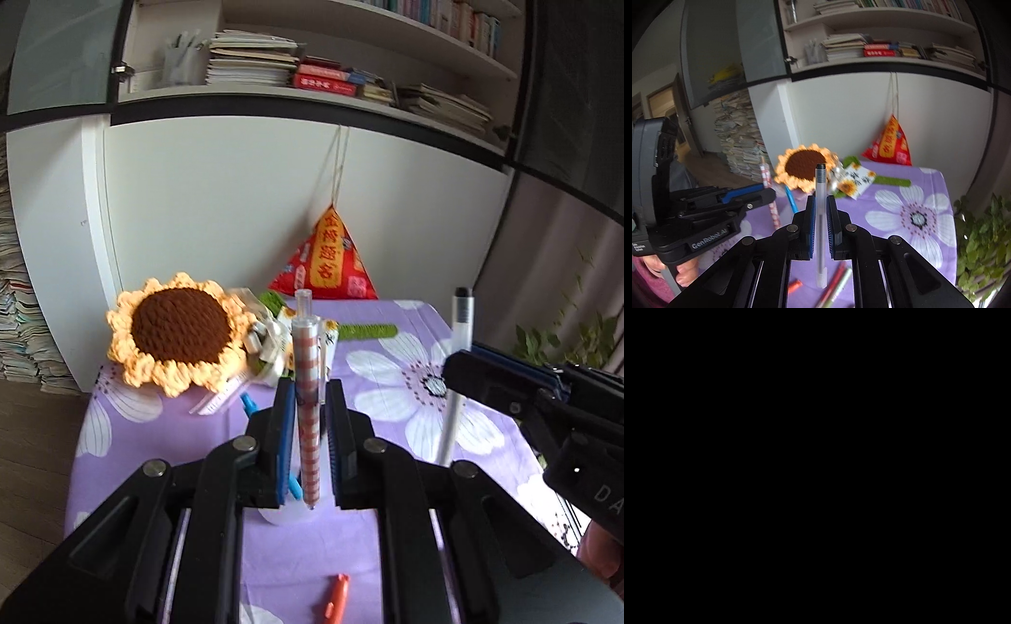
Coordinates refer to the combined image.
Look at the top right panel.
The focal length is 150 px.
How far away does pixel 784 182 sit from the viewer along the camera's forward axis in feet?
1.362

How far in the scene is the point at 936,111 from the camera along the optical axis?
0.451m

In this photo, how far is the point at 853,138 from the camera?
705 mm

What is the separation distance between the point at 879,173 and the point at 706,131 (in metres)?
2.891

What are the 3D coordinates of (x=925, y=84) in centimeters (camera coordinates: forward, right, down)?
(41.6, 42.9, -31.4)

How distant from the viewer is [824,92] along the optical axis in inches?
24.87

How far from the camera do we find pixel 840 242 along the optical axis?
7.2cm

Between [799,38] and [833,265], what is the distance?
94.2 centimetres

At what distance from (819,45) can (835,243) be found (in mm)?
776

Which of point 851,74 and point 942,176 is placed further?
point 851,74

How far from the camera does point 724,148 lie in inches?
55.61

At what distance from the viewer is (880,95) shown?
0.534m

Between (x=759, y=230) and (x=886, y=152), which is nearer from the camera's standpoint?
(x=759, y=230)

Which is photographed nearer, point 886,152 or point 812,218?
point 812,218

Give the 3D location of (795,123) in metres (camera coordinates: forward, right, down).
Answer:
(0.794, -0.142, -0.216)

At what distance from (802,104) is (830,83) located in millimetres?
192

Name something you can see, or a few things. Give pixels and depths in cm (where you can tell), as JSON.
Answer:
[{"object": "green strip", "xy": [892, 181], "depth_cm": 38.1}, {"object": "sunflower card", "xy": [854, 182], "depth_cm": 39.2}, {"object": "black cap", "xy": [821, 167], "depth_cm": 12.3}, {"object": "red triangular bag", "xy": [889, 144], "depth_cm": 50.3}, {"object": "checked pen", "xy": [774, 215]}, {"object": "plant", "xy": [982, 241]}]

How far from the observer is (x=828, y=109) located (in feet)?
2.195
